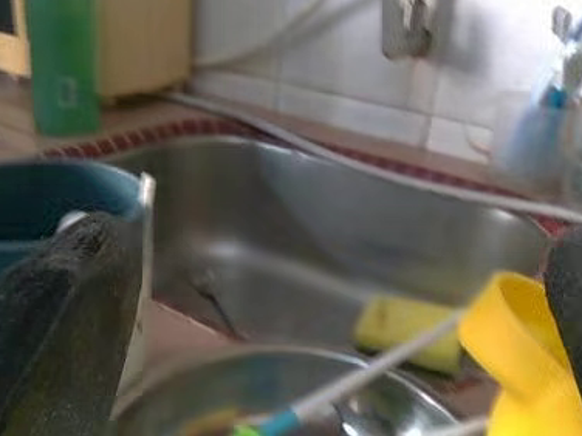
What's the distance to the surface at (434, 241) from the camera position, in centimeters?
58.6 cm
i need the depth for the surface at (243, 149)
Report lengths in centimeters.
66.9 cm
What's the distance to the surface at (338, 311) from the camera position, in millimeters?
634 mm
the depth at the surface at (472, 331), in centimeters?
17.0 cm
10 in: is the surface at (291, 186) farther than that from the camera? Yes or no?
yes
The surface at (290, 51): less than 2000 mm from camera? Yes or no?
yes
